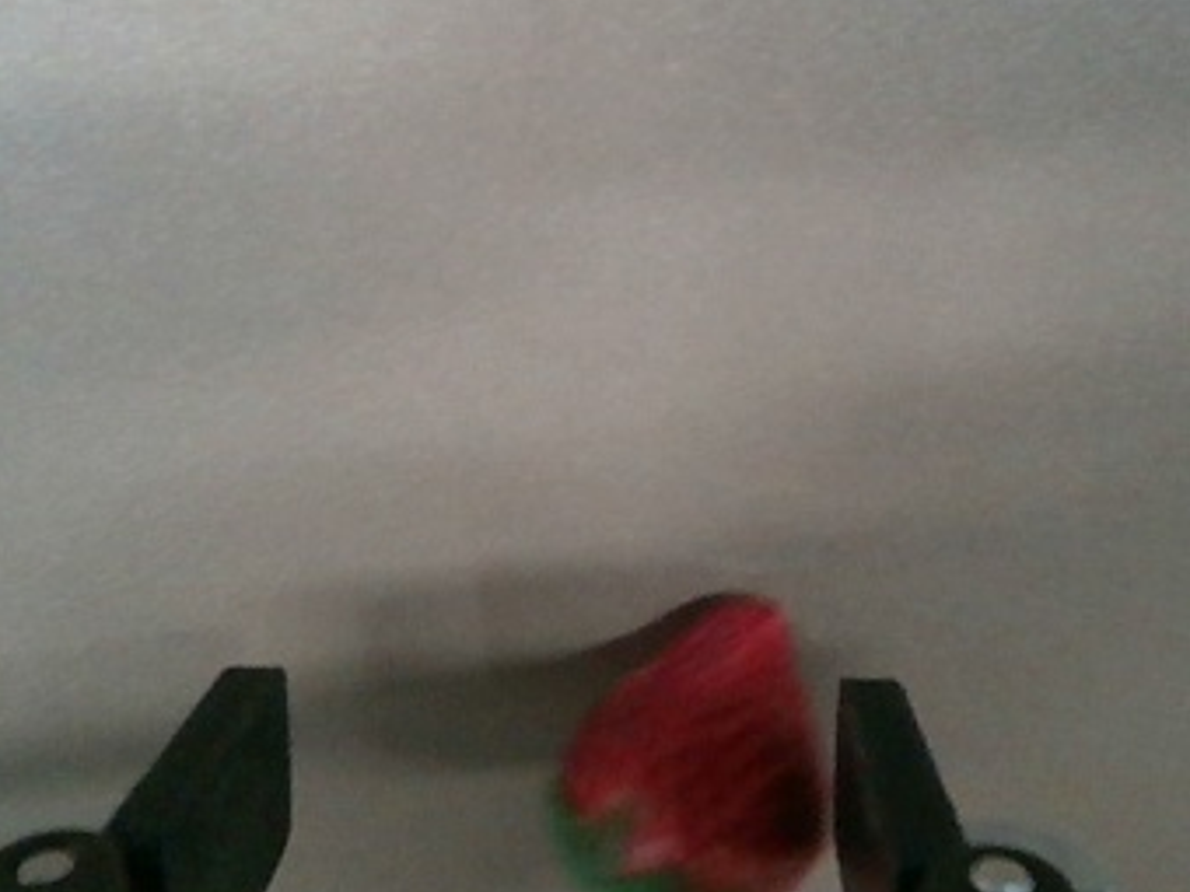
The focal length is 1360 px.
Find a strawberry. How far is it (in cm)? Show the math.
Pixel: (691, 792)
Edge pixels: (616, 685), (804, 873)
Apparent span = √((804 − 616)² + (873 − 685)²) = 266 px
Actual span ≈ 2.9 cm
Distance from the camera = focal length × actual span / apparent span = 1360 × 2.9 / 266 = 14.8 cm
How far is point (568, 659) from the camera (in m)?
0.17
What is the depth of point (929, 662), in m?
0.17
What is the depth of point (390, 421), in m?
0.16
